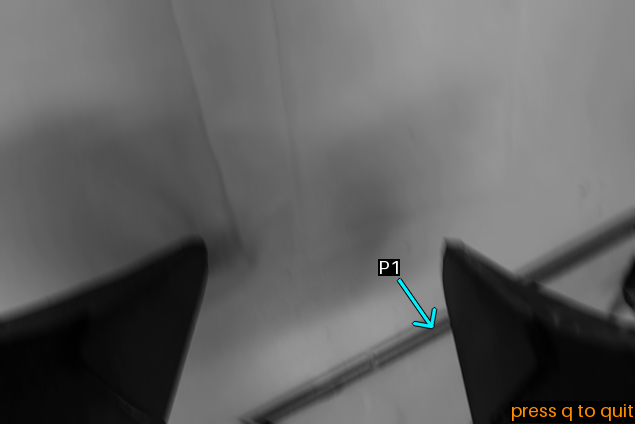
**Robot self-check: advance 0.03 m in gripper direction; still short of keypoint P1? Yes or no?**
no

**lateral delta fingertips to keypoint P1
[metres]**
0.06 to the right

